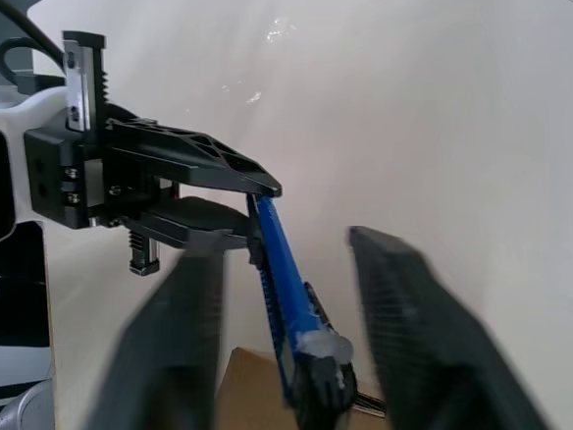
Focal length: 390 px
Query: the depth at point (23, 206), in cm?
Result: Roughly 15 cm
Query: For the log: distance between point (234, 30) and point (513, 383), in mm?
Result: Roughly 313 mm
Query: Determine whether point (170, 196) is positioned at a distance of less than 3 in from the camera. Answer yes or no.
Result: No
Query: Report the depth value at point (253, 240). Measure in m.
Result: Roughly 0.12 m
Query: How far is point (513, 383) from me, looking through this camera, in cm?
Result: Roughly 6 cm
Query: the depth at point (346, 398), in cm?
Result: Roughly 7 cm
